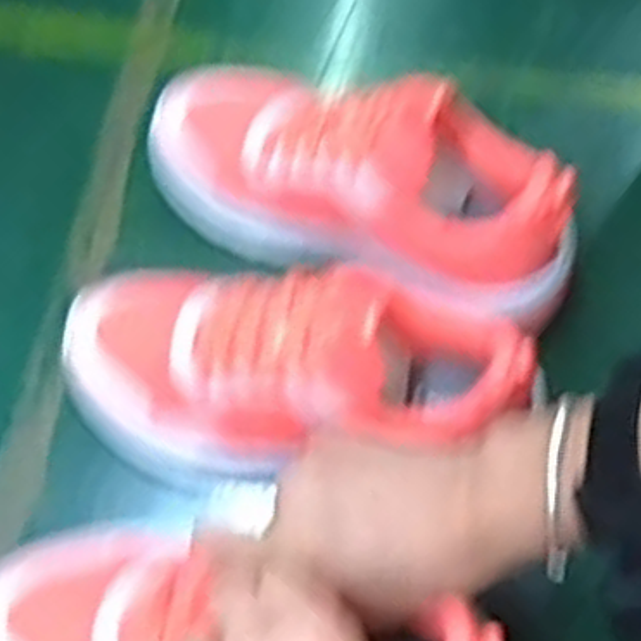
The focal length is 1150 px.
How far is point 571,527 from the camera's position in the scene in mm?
405

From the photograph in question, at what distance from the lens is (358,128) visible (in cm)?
56.2

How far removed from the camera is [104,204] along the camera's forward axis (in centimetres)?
63.9

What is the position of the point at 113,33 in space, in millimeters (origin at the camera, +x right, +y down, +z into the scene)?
(-123, -171, 700)

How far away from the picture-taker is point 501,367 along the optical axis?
49.6 cm

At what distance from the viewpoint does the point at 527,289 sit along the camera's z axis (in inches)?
22.07

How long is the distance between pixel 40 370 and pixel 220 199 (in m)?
0.130

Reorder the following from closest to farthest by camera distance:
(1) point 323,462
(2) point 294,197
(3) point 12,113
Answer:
(1) point 323,462
(2) point 294,197
(3) point 12,113

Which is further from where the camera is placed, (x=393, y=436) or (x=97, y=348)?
(x=97, y=348)

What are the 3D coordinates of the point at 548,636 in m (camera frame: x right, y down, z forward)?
(0.107, 0.148, 0.533)

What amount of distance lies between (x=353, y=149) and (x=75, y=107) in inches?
7.89

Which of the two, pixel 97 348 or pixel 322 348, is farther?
pixel 97 348

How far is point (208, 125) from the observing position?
0.617 meters

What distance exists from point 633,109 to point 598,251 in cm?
8.7

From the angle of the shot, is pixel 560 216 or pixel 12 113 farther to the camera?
pixel 12 113

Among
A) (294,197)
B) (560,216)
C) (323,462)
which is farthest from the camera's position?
(294,197)

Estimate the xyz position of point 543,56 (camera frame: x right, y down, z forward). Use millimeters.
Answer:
(133, -157, 685)

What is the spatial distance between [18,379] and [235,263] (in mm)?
131

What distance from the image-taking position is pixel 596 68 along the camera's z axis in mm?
674

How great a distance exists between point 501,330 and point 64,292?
0.252 meters

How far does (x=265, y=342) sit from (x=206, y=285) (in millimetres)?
54

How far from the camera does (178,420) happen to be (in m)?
0.559

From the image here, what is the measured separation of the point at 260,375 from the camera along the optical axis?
0.523 metres
